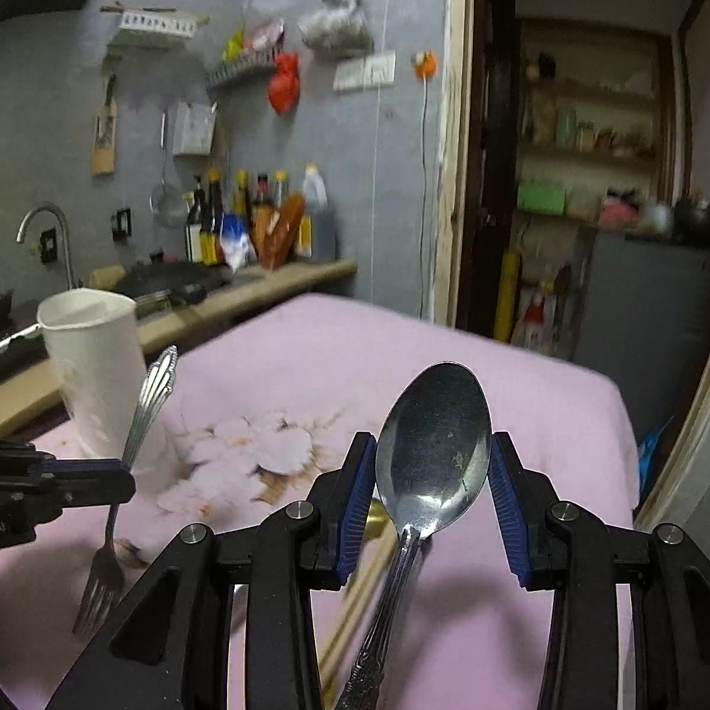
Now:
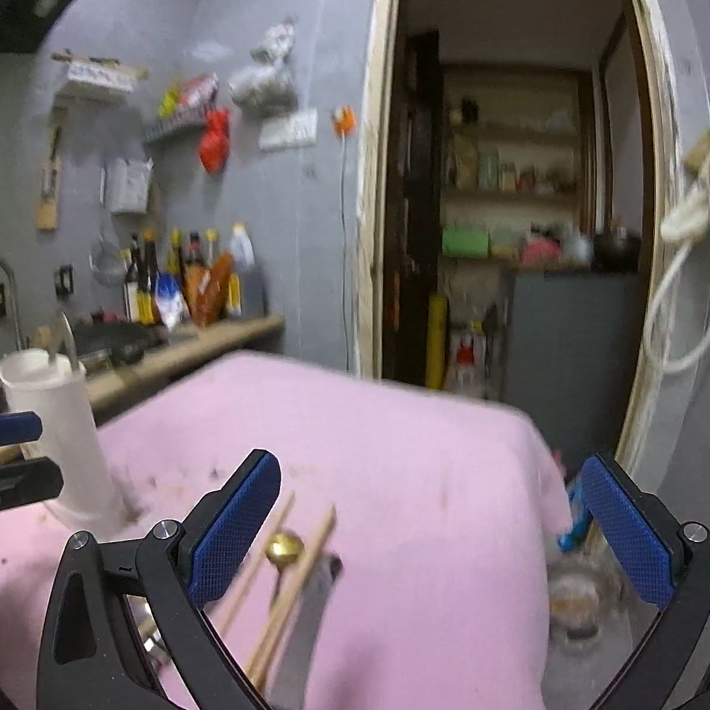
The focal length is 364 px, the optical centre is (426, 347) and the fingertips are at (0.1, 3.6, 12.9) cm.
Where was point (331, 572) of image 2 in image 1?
[419, 548]
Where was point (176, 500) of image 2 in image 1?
[237, 452]
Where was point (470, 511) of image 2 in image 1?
[568, 485]
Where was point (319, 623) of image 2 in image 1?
[402, 610]
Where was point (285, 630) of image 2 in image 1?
[364, 618]
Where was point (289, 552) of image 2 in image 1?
[376, 519]
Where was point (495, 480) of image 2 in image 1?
[591, 453]
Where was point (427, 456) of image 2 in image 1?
[522, 420]
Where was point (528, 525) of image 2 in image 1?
[624, 503]
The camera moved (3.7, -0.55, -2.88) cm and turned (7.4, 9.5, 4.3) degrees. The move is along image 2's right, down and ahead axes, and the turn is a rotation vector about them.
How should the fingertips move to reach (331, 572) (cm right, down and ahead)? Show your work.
In image 1: (419, 548)
Lens distortion: too large to triangulate
Estimated depth ≈ 19.6 cm
Right of the camera ≈ -6.2 cm
Down from the camera ≈ 14.5 cm
From the fingertips = (right, down, depth) − fingertips = (-6.2, 14.5, 19.6) − (0.1, 3.6, 12.9) = (-6.3, 10.9, 6.7) cm
Between the fingers? no
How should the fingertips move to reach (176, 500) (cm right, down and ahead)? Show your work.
In image 1: (237, 452)
Lens distortion: too large to triangulate
Estimated depth ≈ 23.3 cm
Right of the camera ≈ -21.2 cm
Down from the camera ≈ 12.9 cm
From the fingertips = (right, down, depth) − fingertips = (-21.2, 12.9, 23.3) − (0.1, 3.6, 12.9) = (-21.3, 9.3, 10.4) cm
Between the fingers? no
